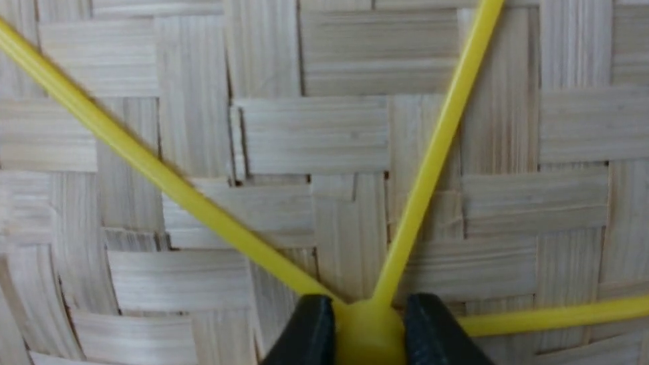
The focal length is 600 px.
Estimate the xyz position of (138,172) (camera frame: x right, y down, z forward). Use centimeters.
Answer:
(-3.7, -0.2, 12.1)

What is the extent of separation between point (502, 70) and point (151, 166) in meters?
0.071

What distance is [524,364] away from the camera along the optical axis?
13.4 centimetres

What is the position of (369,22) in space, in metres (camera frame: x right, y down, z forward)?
(0.008, -0.030, 0.113)

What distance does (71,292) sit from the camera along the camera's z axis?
0.133m

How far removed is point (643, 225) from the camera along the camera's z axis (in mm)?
126

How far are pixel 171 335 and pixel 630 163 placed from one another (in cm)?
10.3

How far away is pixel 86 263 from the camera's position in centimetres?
12.8

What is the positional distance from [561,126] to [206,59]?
2.76 inches

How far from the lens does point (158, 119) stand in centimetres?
11.9

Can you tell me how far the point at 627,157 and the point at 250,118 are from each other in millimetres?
76

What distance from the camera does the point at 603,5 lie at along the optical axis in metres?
0.112

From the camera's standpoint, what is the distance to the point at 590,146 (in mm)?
120

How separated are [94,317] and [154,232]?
26 mm

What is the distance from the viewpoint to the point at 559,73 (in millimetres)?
116

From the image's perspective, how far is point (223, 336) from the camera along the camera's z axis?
13.1 centimetres

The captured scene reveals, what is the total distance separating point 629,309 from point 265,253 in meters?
0.081

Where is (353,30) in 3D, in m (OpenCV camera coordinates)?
(0.006, -0.028, 0.113)
